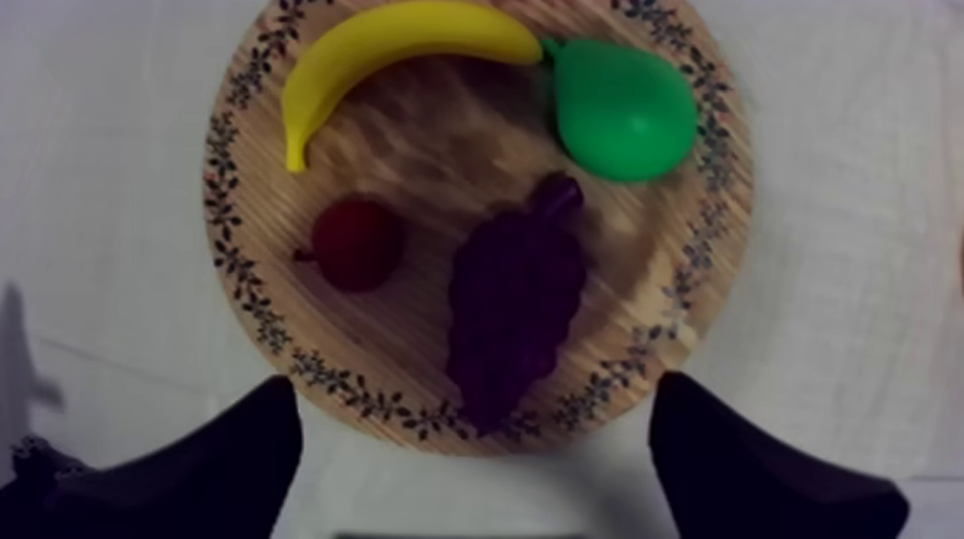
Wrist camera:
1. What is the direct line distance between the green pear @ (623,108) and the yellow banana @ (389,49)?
about 117 mm
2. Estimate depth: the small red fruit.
about 258 mm
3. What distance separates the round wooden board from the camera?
about 282 mm
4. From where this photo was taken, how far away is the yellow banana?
about 254 mm
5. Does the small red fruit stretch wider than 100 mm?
no
